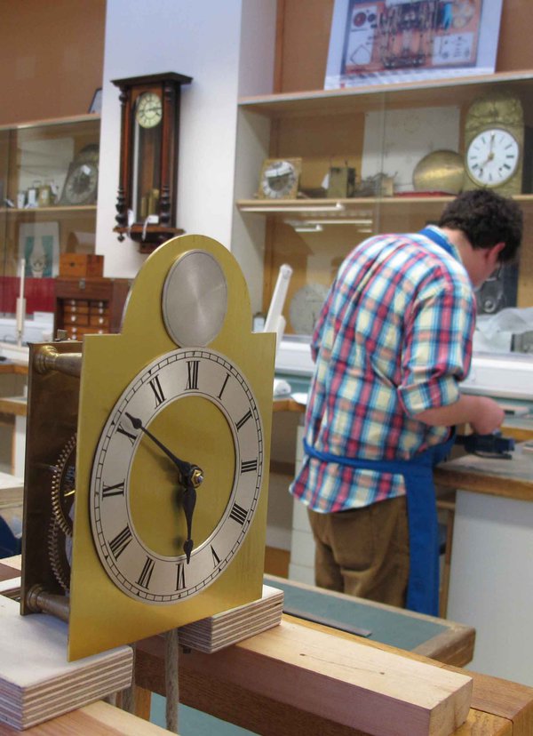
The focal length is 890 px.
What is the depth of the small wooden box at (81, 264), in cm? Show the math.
Endpoints: (58, 264), (103, 266)
Physical size ≈ 24.2 cm
Size in pixels = sqrt((103 - 58)^2 + (266 - 264)^2) = 45 px
Distance from the camera = focal length * physical size / size in pixels = 890 * 24.2 / 45 = 478.6 cm
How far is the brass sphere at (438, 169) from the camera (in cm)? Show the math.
Endpoints: (413, 172), (464, 172)
Physical size ≈ 24.9 cm
Size in pixels = 464 - 413 = 51 px
Distance from the camera = focal length * physical size / size in pixels = 890 * 24.9 / 51 = 434.5 cm
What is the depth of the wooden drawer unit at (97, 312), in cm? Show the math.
Endpoints: (54, 305), (124, 305)
Physical size ≈ 32.6 cm
Size in pixels = 124 - 54 = 70 px
Distance from the camera = focal length * physical size / size in pixels = 890 * 32.6 / 70 = 414.5 cm
